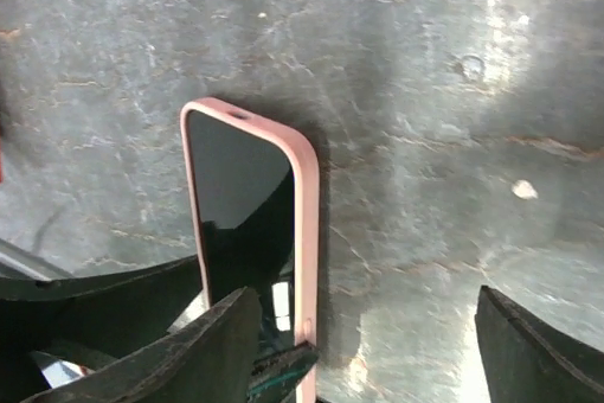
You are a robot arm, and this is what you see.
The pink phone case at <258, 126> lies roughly 9 cm from the fingertips.
